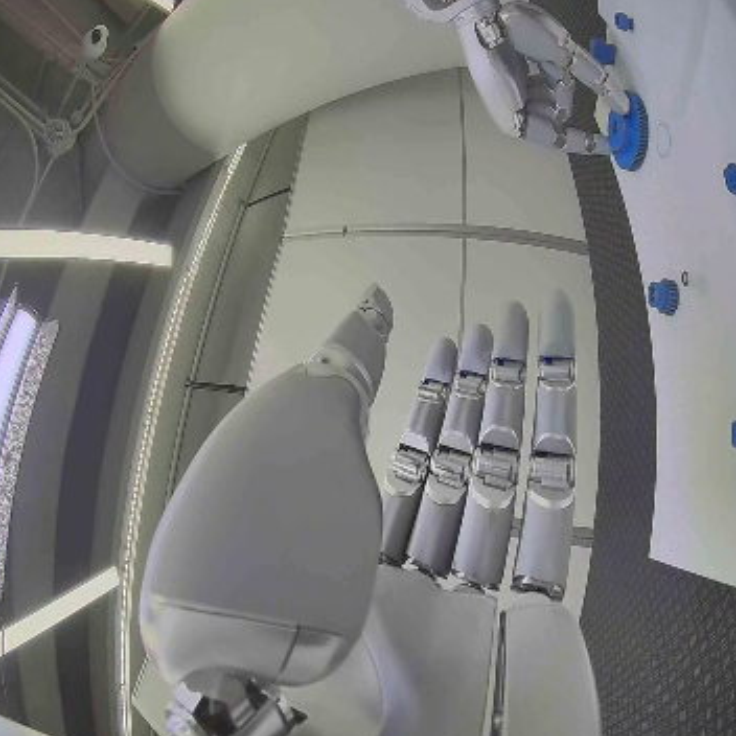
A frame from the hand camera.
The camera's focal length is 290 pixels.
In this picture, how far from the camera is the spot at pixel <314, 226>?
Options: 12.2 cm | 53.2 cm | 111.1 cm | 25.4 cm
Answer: 111.1 cm
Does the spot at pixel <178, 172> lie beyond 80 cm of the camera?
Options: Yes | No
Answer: Yes
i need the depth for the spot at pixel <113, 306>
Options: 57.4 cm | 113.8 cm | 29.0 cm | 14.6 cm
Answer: 113.8 cm
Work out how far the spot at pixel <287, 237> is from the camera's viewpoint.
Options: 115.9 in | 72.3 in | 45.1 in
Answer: 45.1 in
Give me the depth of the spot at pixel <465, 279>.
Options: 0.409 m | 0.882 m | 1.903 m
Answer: 0.882 m
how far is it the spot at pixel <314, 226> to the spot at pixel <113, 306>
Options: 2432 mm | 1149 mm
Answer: 1149 mm
